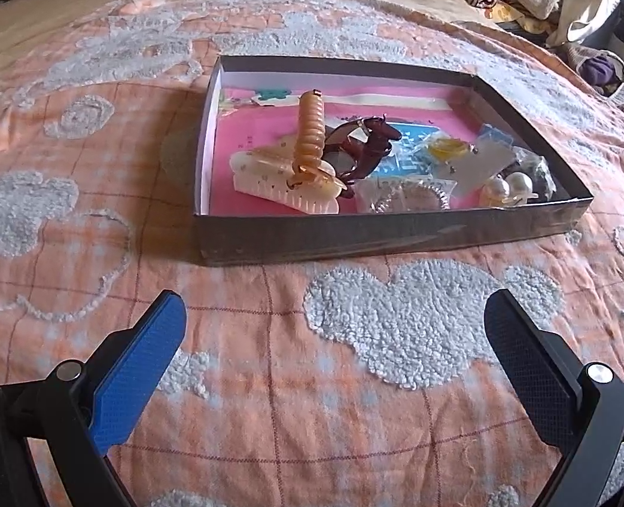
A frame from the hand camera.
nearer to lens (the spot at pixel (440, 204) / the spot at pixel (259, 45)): the spot at pixel (440, 204)
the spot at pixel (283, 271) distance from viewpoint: 0.216m
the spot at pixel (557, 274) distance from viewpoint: 0.237m
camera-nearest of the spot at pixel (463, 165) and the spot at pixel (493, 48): the spot at pixel (463, 165)
